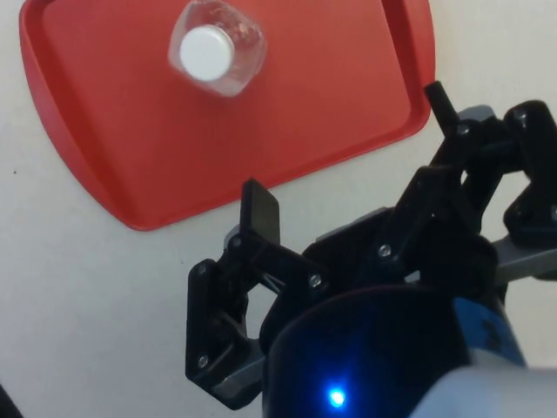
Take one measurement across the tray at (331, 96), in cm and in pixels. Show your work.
Actual size ≈ 39.3 cm
Opposite edges: (39, 115), (428, 115)
Apparent size = 428 - 39 = 389 px
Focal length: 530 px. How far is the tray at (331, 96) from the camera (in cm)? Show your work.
Depth = focal length * actual size / apparent size = 530 * 39.3 / 389 = 53.5 cm
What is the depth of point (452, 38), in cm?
53.3
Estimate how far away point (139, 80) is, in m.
0.547
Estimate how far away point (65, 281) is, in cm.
63.3
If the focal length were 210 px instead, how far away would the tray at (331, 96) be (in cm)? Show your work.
Depth = focal length * actual size / apparent size = 210 * 39.3 / 389 = 21.2 cm
